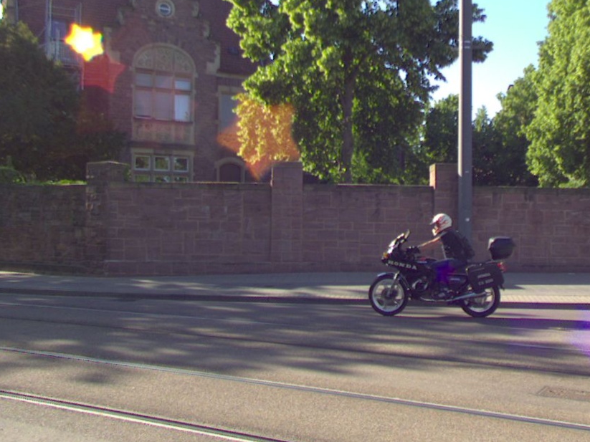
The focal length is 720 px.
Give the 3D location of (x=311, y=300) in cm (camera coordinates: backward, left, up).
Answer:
(-1350, -33, -146)

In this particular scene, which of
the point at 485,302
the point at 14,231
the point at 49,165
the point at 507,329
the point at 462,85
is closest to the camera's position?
the point at 507,329

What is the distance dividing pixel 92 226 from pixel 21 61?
13.3m

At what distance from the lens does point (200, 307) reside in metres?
13.4

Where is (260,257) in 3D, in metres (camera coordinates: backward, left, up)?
(-17.80, 0.82, -0.88)

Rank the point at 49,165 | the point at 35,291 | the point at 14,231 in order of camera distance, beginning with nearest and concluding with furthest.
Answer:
the point at 35,291, the point at 14,231, the point at 49,165

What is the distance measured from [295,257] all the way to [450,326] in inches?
301

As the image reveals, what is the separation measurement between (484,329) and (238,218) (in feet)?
29.2

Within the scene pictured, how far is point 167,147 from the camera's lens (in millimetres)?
42185

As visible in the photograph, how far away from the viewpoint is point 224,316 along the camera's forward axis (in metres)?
11.8

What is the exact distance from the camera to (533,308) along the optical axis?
12.5 meters

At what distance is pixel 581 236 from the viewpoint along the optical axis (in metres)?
17.7

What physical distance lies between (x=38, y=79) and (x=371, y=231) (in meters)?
17.7

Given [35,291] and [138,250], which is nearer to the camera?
[35,291]

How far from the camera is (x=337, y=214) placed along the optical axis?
17.8 metres

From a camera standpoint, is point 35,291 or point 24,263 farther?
point 24,263

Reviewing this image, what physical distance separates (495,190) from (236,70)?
32.8 metres

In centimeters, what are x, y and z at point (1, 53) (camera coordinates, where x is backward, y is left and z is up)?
(-2823, 1127, 629)

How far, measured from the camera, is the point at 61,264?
746 inches

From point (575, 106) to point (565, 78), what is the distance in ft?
5.32

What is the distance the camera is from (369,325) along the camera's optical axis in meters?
10.6

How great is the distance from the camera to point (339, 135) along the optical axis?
29.3 metres

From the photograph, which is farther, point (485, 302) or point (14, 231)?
point (14, 231)
